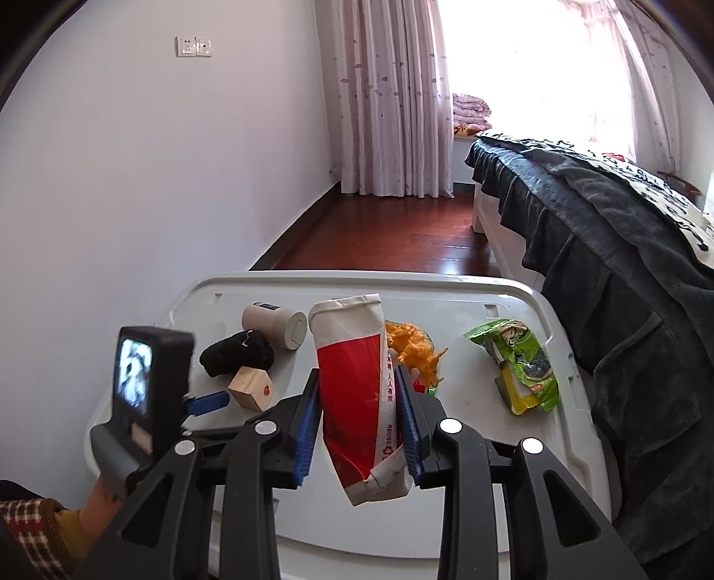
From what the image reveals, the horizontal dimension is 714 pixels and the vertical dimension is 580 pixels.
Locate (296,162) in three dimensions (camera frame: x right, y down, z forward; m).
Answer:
(-0.344, -0.799, 1.318)

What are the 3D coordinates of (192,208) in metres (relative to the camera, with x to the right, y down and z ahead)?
(-0.518, -0.313, 0.698)

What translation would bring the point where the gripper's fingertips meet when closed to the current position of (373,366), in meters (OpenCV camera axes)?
(0.004, -0.015, -0.028)

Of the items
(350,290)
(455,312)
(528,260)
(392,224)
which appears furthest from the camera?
(392,224)

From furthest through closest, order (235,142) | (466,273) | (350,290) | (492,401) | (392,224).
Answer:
(392,224) → (466,273) → (235,142) → (350,290) → (492,401)

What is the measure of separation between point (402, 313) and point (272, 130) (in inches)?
45.74

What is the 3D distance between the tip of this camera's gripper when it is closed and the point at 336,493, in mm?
148

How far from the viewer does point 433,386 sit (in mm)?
281

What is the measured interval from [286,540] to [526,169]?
855 mm

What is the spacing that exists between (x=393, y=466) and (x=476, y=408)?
0.667ft

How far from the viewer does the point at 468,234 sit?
1.383m

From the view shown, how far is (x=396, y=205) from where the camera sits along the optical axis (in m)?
1.771

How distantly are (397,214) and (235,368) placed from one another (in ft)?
5.083

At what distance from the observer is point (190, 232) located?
714 millimetres

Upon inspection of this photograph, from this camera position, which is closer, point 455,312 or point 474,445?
point 474,445

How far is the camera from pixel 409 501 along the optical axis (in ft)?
0.629

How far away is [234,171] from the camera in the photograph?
860 mm

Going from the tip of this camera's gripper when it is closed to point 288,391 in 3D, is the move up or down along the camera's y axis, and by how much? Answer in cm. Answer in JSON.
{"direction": "down", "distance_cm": 5.7}

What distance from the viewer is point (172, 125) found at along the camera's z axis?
51.6cm

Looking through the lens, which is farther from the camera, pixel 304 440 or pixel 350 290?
pixel 350 290

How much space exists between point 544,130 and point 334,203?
1.926 m

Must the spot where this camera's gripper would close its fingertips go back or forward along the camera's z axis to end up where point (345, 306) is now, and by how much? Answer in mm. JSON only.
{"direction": "back", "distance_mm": 18}

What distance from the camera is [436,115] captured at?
1.429 metres

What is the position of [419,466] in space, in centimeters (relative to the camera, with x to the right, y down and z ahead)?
(1.7, 4.4, 6.6)

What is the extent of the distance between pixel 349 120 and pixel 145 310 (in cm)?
173.1

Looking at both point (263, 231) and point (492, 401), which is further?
point (263, 231)

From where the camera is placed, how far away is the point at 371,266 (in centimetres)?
120.2
